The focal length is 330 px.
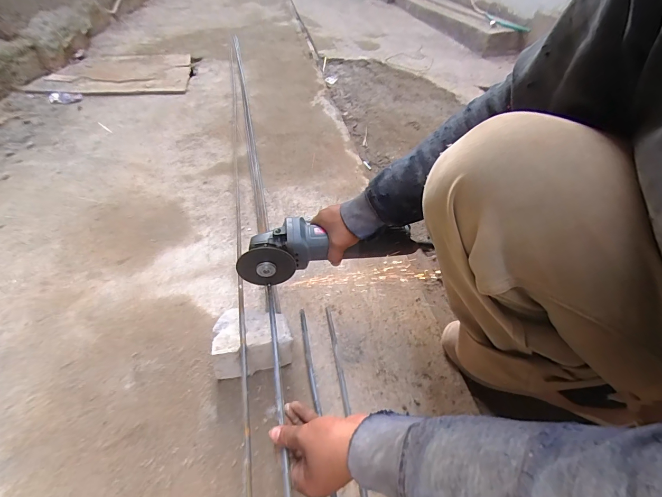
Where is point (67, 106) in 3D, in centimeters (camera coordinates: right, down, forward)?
(-90.0, -48.5, 113.8)

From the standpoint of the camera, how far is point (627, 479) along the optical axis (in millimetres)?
179

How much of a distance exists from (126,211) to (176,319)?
358 millimetres

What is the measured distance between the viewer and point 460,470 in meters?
0.237

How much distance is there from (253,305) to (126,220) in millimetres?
388

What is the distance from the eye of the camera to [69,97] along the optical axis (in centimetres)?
114.5

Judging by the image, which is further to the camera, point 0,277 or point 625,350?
point 0,277

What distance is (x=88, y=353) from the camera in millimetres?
508

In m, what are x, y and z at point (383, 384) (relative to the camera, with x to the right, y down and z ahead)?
(0.080, 0.208, 0.510)

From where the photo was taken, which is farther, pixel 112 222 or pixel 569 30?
pixel 112 222

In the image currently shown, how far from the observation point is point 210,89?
1.350 metres

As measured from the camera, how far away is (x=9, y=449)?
0.413m

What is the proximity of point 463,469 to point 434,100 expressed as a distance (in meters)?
1.439

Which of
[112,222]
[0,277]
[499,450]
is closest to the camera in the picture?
[499,450]

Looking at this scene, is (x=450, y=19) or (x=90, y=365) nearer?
(x=90, y=365)

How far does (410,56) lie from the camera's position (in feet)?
5.993

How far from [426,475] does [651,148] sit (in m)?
0.275

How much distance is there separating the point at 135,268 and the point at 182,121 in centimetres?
64.4

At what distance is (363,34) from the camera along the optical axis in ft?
6.941

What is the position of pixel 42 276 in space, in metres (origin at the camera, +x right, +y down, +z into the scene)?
(-0.537, 0.053, 0.621)

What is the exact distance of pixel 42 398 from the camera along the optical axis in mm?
457

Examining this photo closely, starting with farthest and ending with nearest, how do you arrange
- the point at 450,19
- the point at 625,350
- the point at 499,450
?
the point at 450,19 → the point at 625,350 → the point at 499,450

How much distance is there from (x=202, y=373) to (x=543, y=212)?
1.583 feet
